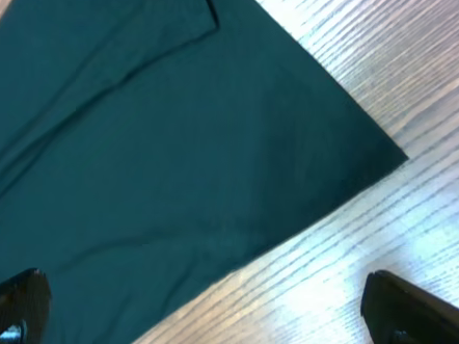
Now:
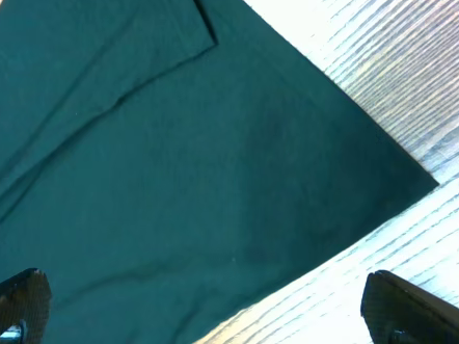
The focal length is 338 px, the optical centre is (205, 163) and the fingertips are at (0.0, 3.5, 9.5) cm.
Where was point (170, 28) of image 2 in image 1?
[178, 10]
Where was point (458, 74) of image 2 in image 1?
[427, 61]
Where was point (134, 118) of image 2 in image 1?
[141, 92]
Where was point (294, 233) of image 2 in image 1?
[280, 202]
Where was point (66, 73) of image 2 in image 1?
[81, 48]
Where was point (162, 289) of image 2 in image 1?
[158, 253]
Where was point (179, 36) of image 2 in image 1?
[185, 18]
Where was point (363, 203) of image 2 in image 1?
[343, 176]
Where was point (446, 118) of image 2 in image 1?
[416, 101]
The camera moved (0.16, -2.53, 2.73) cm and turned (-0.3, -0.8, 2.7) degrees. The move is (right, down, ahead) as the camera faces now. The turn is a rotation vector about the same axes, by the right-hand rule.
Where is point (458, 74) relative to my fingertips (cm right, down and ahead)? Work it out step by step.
Same point in image 1: (427, 61)
Lens distortion: small
Corrected for the turn = (427, 61) rotated by (0.3, 0.8, -2.7) degrees = (429, 48)
Disparity in x = 429 − 458 = -29 px
Pixels from centre = 429 − 205 = 224 px
Depth = (focal length × move right − pixels from centre × move ahead) / disparity = (338 × 0.16 − 224 × 2.73) / (-29) = (54.08 − 611.52) / (-29) = -557.44 / (-29) = 19.2 cm
Right of the camera ≈ 14.6 cm
Down from the camera ≈ -5.2 cm
From the fingertips = (right, down, depth) − fingertips = (14.6, -5.2, 19.2) − (0.0, 3.5, 9.5) = (14.6, -8.7, 9.7) cm
Between the fingers? no
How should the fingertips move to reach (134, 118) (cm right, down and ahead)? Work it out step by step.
Same point in image 1: (141, 92)
Lens distortion: small
Corrected for the turn = (141, 92) rotated by (0.3, 0.8, -2.7) degrees = (143, 93)
Disparity in y = 93 − 118 = -25 px
Pixels from centre = 93 − 163 = -70 px
Depth = (focal length × move down − pixels from centre × move ahead) / disparity = (338 × (-2.53) − (-70) × 2.73) / (-25) = (-855.14 − (-191.1)) / (-25) = -664.04 / (-25) = 26.6 cm
Right of the camera = (x − centre x) × depth / focal length = (134 − 205) × 26.6 / 338 = -5.6 cm
Down from the camera = (y − centre y) × depth / focal length = (118 − 163) × 26.6 / 338 = -3.5 cm
From the fingertips = (right, down, depth) − fingertips = (-5.6, -3.5, 26.6) − (0.0, 3.5, 9.5) = (-5.6, -7.0, 17.1) cm
Between the fingers? no
